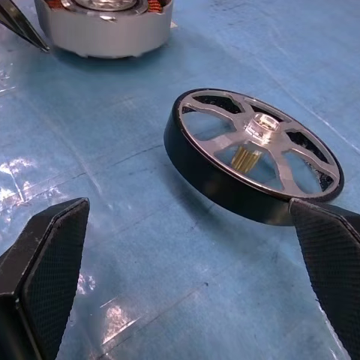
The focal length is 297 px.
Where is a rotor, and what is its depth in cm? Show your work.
Location: (254, 157)
Edges: (170, 117), (332, 198)
Span in the image = √((332 − 170)² + (198 − 117)²) = 181 px
Physical span ≈ 8.0 cm
Distance = focal length × physical span ÷ span in the image = 297 × 8.0 ÷ 181 = 13.1 cm
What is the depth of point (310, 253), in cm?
8.9
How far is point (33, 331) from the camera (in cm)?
6.0
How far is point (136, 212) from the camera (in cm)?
14.2
